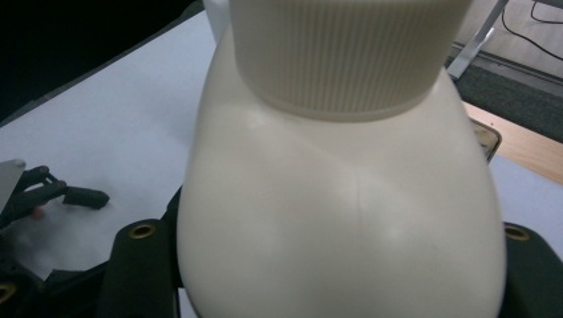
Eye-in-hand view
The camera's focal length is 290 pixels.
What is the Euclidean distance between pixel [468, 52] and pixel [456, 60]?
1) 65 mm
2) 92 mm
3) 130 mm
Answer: 2
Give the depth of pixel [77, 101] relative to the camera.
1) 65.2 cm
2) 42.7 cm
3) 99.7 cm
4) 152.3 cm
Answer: 2
